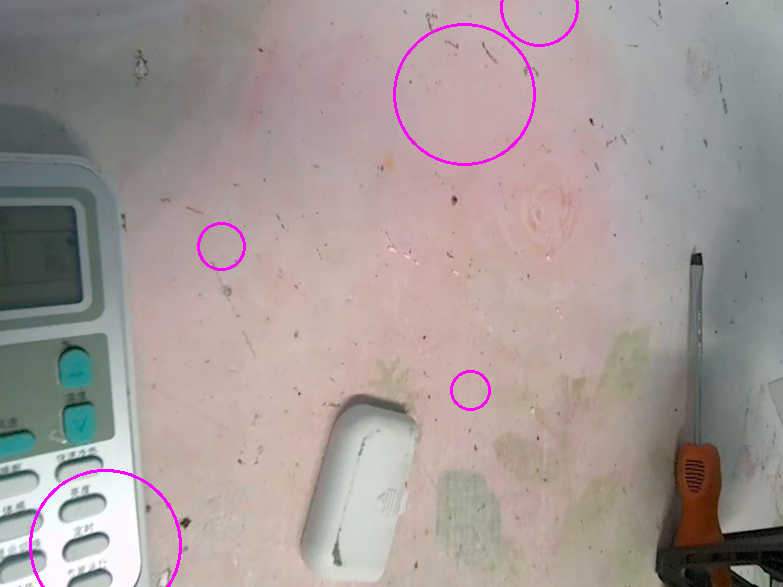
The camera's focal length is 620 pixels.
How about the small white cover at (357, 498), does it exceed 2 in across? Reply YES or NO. NO
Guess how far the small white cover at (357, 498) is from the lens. 8.2 in
